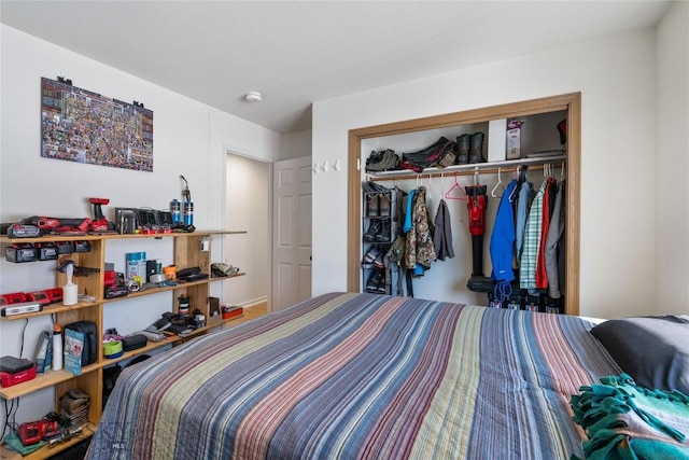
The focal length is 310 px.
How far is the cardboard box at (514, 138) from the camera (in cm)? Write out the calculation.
Endpoints: (515, 121), (514, 159)
Real span: about 31.3 cm
Span in pixels = sqrt((515 - 514)^2 + (159 - 121)^2) = 38 px
Distance = focal length * real span / span in pixels = 310 * 31.3 / 38 = 255.3 cm
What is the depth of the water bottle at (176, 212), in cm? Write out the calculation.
Endpoints: (175, 198), (175, 224)
Real span: about 22.6 cm
Span in pixels = 224 - 198 = 26 px
Distance = focal length * real span / span in pixels = 310 * 22.6 / 26 = 269.5 cm
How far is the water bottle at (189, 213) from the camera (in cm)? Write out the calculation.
Endpoints: (188, 201), (188, 226)
Real span: about 23.0 cm
Span in pixels = 226 - 201 = 25 px
Distance = focal length * real span / span in pixels = 310 * 23.0 / 25 = 285.2 cm
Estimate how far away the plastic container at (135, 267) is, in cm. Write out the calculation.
Endpoints: (143, 251), (143, 283)
Real span: about 25.0 cm
Span in pixels = 283 - 251 = 32 px
Distance = focal length * real span / span in pixels = 310 * 25.0 / 32 = 242.2 cm
